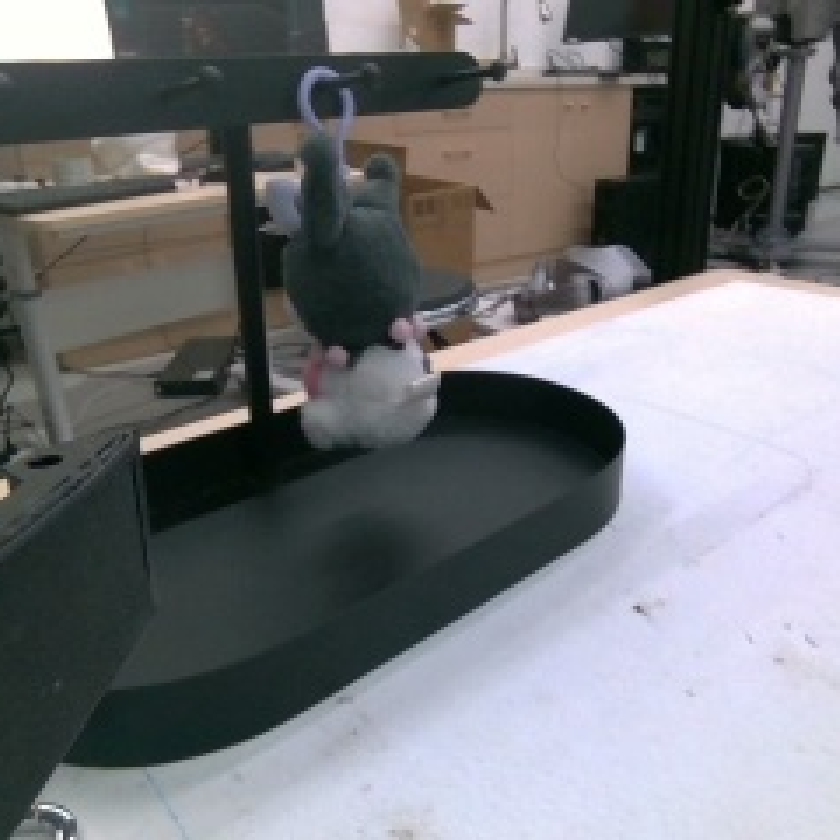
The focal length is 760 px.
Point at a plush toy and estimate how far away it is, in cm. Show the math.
Location: (351, 271)
Edge pixels: (293, 297), (418, 281)
Apparent size = √((418 − 293)² + (297 − 281)²) = 126 px
Physical size ≈ 5.4 cm
Depth = focal length × physical size / apparent size = 760 × 5.4 / 126 = 32.6 cm
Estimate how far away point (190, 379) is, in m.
2.283
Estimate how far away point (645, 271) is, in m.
2.696
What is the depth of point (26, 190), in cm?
146.4
